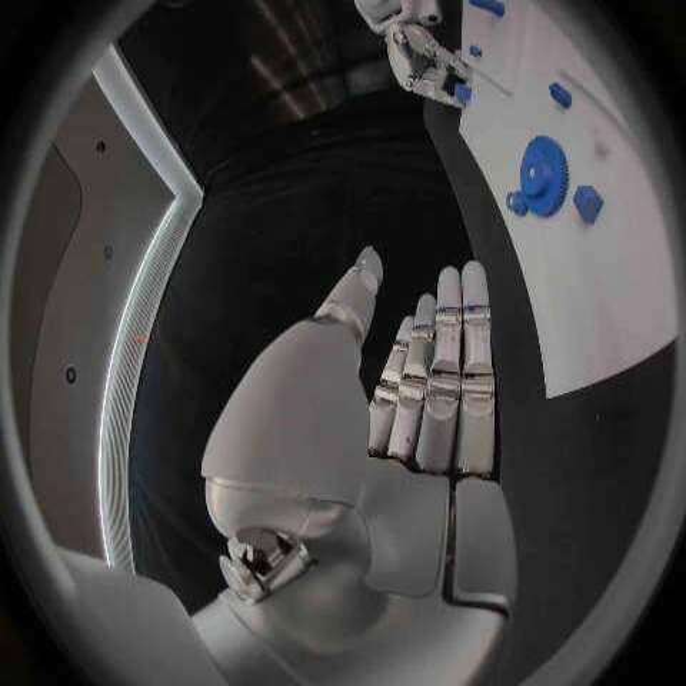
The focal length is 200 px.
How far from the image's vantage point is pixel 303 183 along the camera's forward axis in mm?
1051

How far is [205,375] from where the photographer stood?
743 millimetres

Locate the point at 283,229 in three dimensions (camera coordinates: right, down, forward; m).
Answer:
(-0.329, -0.480, 0.937)

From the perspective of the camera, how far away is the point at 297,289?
0.788 meters

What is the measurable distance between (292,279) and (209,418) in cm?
59.9

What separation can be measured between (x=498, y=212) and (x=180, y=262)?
5.633 ft

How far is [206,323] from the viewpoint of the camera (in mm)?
832

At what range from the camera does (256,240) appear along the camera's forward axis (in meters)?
0.952

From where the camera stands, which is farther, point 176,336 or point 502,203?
point 176,336

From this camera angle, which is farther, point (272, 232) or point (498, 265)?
point (272, 232)

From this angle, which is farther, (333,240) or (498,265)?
(333,240)

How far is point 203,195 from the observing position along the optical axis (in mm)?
1289

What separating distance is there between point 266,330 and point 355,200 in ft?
2.165

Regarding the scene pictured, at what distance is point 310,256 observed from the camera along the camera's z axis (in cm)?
83.4

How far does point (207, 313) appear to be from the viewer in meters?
0.850

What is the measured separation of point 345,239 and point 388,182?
37.8cm

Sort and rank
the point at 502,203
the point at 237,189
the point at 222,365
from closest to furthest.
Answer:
1. the point at 502,203
2. the point at 222,365
3. the point at 237,189

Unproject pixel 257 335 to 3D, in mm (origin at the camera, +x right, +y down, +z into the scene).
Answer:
(-361, -25, 754)

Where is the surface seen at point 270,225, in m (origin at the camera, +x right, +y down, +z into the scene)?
(-0.421, -0.528, 0.973)

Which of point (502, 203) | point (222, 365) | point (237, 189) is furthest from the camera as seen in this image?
point (237, 189)

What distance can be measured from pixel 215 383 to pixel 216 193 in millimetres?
1472

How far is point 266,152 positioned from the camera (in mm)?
1167

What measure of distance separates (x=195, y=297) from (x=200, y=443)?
26.07 inches
